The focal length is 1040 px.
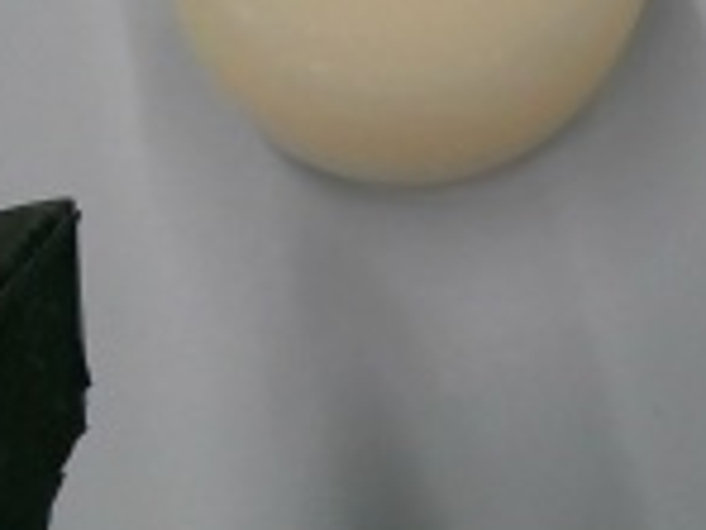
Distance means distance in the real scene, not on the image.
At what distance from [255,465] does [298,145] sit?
0.152 ft

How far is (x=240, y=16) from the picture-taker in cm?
12.5

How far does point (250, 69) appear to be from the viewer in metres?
0.13

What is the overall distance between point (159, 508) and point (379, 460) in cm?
3.2

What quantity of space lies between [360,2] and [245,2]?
14mm

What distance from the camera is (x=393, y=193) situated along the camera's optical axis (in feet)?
0.52

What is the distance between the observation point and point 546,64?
0.12 meters

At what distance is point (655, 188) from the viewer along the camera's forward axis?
15.4cm

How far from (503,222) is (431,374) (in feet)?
0.08

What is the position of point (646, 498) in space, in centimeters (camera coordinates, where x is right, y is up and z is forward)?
(4.0, -3.2, 14.4)

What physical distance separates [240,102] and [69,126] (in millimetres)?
44

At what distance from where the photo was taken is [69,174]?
6.38 inches

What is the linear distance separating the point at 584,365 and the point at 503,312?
0.01 meters

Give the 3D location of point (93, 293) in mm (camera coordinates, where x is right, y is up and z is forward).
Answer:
(-39, -4, 157)

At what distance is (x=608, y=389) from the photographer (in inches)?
5.82

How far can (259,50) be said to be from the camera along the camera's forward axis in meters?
0.12

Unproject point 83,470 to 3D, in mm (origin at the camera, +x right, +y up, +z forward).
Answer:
(-38, -29, 151)

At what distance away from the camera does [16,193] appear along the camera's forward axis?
16.2 centimetres
